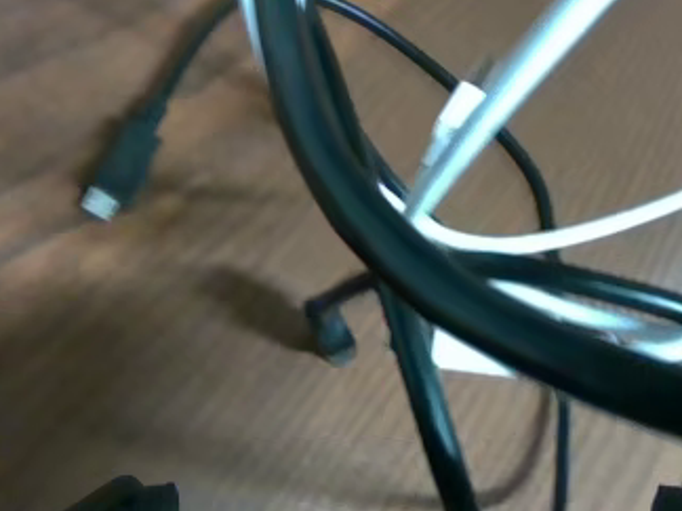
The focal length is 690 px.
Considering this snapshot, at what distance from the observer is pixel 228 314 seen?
0.180 m

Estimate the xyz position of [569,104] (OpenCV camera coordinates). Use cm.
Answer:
(9.3, -6.2, 27.1)

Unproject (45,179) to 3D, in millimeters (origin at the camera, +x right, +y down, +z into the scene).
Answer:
(-71, -18, 174)

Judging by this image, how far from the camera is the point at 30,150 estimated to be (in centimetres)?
17.6

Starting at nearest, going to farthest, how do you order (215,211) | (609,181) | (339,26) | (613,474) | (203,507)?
1. (203,507)
2. (215,211)
3. (613,474)
4. (339,26)
5. (609,181)

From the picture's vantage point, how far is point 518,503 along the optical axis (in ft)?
0.632

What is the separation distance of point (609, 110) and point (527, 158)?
6.5cm

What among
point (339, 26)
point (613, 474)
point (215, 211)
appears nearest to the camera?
point (215, 211)

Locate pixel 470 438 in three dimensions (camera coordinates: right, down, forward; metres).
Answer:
(0.038, 0.053, 0.194)

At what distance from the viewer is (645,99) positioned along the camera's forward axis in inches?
11.64

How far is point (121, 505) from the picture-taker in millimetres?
87

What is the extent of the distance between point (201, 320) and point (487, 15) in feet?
0.566

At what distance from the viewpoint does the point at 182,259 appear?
0.592ft

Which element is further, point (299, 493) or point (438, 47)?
point (438, 47)

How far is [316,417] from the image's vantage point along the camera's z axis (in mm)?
179

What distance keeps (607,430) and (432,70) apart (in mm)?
138

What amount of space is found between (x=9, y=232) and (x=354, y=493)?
0.341 ft

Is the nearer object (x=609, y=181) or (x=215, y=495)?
(x=215, y=495)

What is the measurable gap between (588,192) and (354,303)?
11.5cm

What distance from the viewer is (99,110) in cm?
18.7

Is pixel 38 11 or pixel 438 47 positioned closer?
pixel 38 11

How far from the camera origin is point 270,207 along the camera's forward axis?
0.197 metres

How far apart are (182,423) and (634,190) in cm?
19.9
